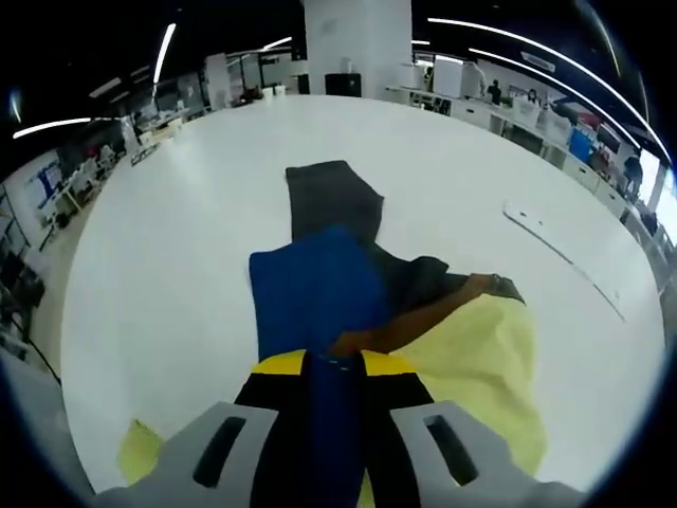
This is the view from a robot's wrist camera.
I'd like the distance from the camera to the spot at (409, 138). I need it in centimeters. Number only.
41.1
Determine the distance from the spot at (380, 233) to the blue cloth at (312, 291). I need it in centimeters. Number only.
8.9
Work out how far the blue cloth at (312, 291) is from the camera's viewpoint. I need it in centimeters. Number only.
15.4
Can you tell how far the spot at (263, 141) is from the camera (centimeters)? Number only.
42.6
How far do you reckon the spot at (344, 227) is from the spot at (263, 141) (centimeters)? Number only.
35.4
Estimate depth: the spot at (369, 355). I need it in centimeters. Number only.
10.0
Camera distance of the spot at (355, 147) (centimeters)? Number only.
36.3
